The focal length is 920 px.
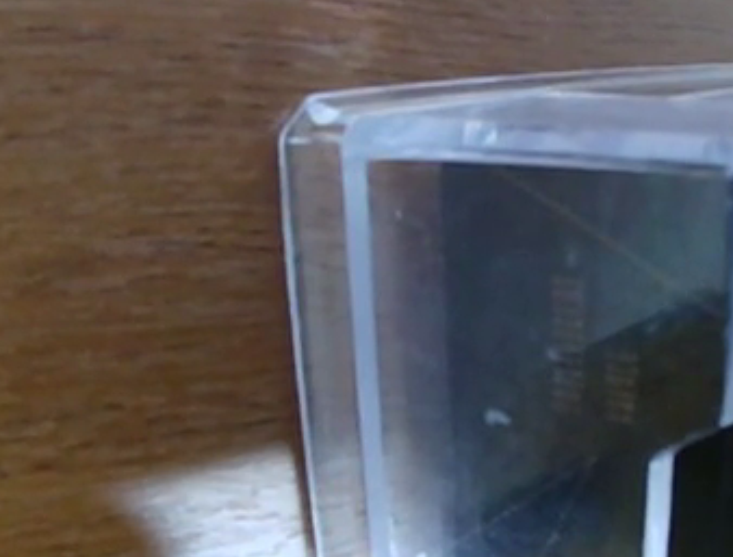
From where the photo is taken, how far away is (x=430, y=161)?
0.094 m

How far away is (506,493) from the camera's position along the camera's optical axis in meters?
0.091

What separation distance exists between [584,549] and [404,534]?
0.081ft

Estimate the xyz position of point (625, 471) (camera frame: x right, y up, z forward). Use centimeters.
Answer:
(2.3, -1.8, 8.0)

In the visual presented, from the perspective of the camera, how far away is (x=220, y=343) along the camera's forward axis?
0.095 m

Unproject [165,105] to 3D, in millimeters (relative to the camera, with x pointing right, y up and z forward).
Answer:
(-20, 17, 86)

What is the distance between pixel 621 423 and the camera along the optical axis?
0.261 feet

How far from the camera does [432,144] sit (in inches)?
3.52

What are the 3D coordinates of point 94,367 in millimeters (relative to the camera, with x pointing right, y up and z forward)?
(-27, -9, 88)

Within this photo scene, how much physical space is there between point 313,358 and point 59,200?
0.033 m

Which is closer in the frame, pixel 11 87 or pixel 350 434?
pixel 11 87

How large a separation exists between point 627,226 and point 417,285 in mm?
26

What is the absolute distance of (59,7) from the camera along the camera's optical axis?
7.9 cm

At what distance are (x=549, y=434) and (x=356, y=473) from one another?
0.026 m

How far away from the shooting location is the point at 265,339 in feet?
0.319

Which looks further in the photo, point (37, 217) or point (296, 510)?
point (296, 510)

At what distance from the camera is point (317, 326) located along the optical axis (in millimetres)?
99

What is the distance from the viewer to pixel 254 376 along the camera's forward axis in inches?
3.83

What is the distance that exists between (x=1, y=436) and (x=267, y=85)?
0.044 m

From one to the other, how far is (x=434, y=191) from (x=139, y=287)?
32 millimetres
